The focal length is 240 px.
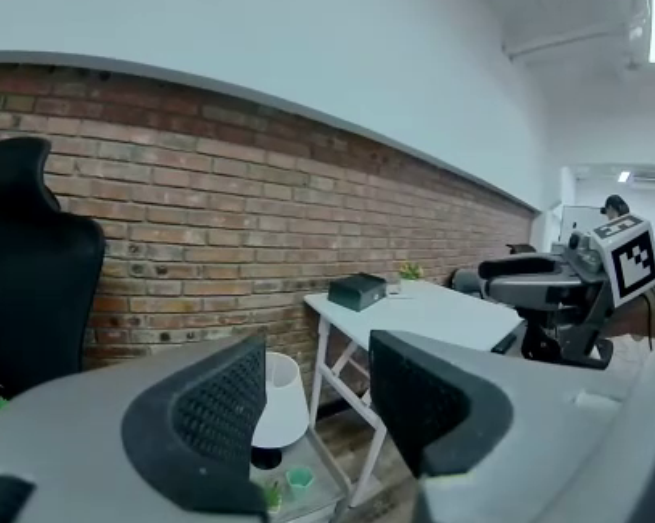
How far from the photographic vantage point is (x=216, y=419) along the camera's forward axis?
0.278 feet

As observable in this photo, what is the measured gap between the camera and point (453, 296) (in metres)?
1.163

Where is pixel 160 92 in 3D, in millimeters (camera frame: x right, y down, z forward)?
(-527, -503, 549)

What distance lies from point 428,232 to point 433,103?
2.396 ft

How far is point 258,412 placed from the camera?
0.115 meters

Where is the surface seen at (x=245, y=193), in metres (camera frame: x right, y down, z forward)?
(-0.283, -0.227, 0.790)

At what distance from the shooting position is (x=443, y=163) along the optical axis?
1.168 metres

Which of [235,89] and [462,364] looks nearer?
[462,364]

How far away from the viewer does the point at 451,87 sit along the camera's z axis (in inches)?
42.13

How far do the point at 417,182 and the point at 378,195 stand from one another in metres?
0.311

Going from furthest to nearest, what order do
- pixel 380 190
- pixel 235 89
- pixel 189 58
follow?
pixel 380 190
pixel 235 89
pixel 189 58

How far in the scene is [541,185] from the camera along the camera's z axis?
8.014 ft

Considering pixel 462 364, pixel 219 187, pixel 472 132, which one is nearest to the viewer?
pixel 462 364

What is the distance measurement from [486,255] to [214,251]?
85.27 inches

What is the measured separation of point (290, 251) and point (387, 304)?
0.444 metres

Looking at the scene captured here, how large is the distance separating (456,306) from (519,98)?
2.314 meters

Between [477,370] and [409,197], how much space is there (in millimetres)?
1288

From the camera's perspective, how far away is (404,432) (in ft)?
0.309

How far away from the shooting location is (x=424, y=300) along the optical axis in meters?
1.092

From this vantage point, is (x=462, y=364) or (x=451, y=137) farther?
(x=451, y=137)

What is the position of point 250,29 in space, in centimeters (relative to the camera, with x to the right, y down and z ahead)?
(-23.4, -68.4, 50.9)

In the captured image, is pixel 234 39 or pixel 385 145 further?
pixel 385 145

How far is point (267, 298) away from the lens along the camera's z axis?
0.933 metres
